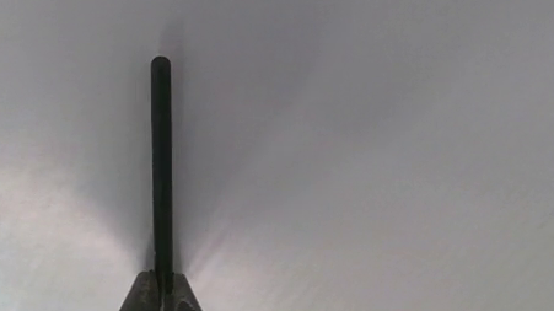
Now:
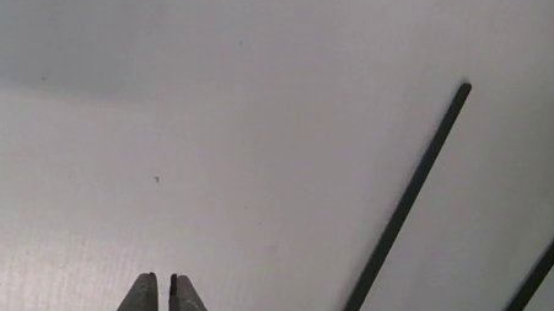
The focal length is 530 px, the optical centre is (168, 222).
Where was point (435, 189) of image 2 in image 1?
out of view
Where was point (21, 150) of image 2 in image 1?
out of view
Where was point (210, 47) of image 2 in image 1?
[208, 176]
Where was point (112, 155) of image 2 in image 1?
[38, 266]
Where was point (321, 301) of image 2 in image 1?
out of view
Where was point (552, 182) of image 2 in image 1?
out of view
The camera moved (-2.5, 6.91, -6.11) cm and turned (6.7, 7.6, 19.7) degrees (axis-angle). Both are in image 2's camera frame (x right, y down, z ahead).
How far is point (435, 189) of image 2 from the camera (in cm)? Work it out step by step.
In image 1: out of view, so can't triangulate
Depth ≈ 25.9 cm
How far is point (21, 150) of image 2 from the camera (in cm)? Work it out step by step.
In image 1: out of view, so can't triangulate
Depth ≈ 19.0 cm
